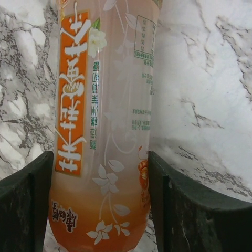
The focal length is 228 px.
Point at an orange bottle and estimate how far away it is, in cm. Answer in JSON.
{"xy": [104, 131], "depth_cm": 11.3}
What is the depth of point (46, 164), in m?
0.122
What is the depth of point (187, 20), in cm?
15.9
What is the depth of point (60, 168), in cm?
12.0
